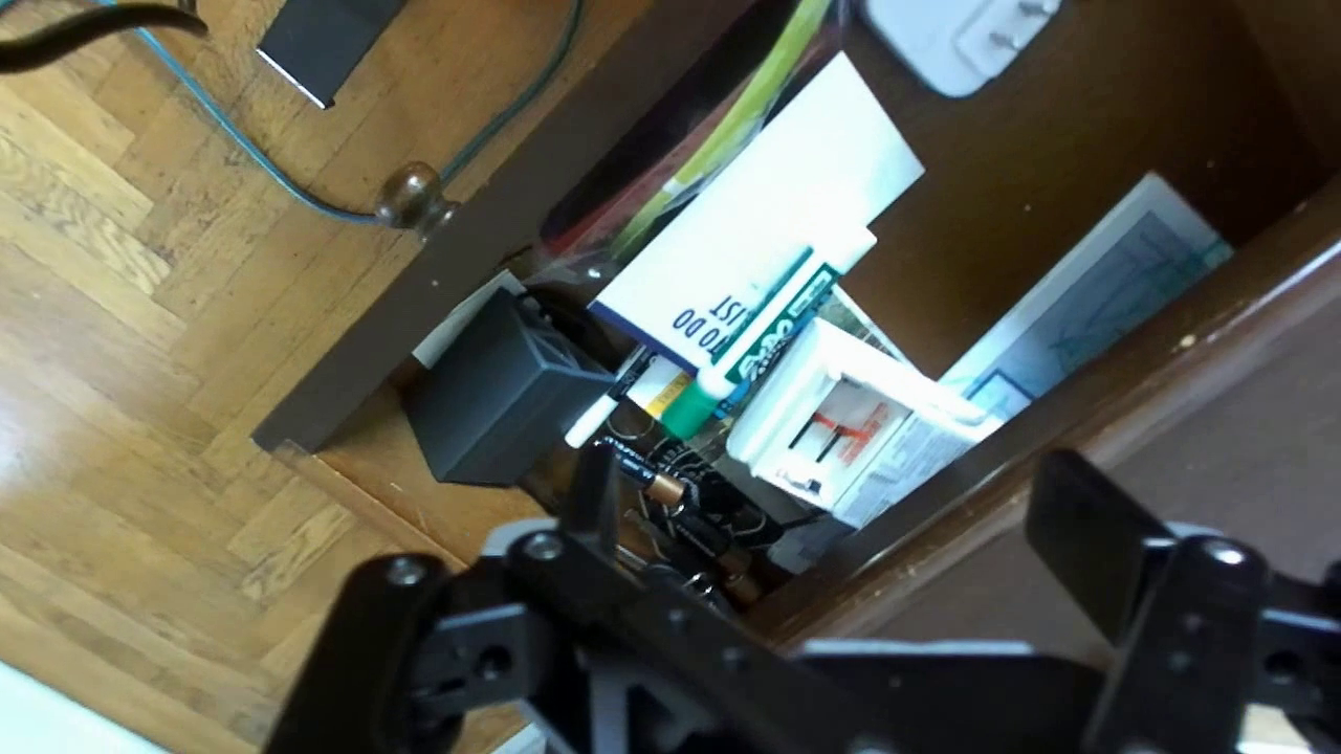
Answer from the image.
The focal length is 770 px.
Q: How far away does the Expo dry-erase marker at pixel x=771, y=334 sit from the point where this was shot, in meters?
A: About 0.318 m
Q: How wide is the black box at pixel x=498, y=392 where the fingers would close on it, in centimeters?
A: About 8.2 cm
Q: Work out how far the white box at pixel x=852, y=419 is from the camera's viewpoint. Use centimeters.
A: About 32.2 cm
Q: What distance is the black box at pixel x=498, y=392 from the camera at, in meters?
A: About 0.307 m
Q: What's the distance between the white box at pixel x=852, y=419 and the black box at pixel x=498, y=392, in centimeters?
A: About 14.6 cm
